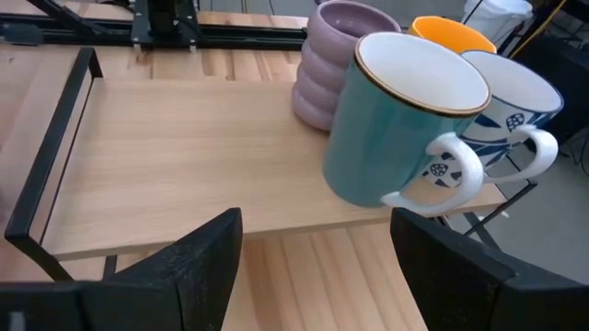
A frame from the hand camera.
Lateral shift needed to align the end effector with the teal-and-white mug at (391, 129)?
5.4 centimetres right.
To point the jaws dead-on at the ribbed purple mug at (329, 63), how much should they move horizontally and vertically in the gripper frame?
2.2 centimetres right / 4.8 centimetres up.
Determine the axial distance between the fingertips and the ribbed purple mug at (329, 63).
Around 18.2 centimetres.
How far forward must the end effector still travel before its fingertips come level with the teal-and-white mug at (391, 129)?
Around 9.5 centimetres.
